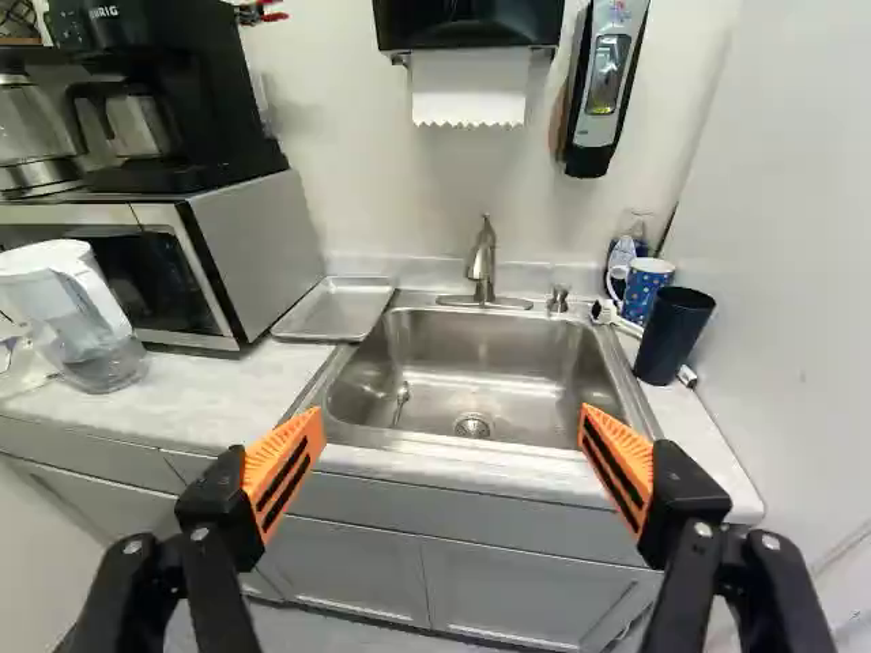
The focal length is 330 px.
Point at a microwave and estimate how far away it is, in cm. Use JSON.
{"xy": [204, 268], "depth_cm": 56.9}
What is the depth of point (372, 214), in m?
0.89
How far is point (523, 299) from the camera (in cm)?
88.3
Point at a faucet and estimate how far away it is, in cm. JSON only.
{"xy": [482, 255], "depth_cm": 63.2}
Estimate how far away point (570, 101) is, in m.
0.63
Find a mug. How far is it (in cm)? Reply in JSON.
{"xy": [648, 275], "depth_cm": 69.8}
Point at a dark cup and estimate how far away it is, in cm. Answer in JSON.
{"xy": [682, 312], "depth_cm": 51.1}
